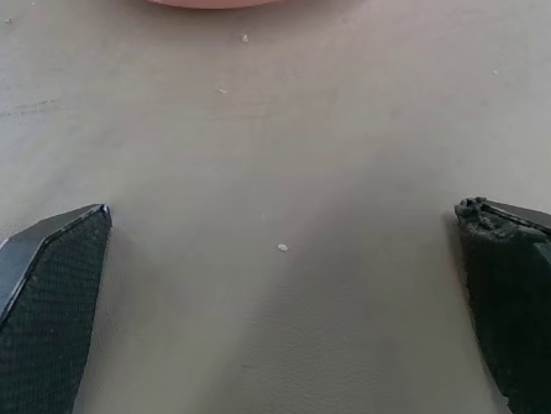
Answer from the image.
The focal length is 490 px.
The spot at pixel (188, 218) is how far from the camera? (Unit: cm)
10.3
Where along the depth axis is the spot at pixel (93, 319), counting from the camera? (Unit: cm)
9.0
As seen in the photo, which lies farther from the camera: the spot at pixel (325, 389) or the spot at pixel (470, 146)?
spot at pixel (470, 146)
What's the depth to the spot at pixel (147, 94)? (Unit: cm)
11.8
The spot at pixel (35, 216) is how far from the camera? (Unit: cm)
10.1
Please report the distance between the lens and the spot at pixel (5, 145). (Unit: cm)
10.9
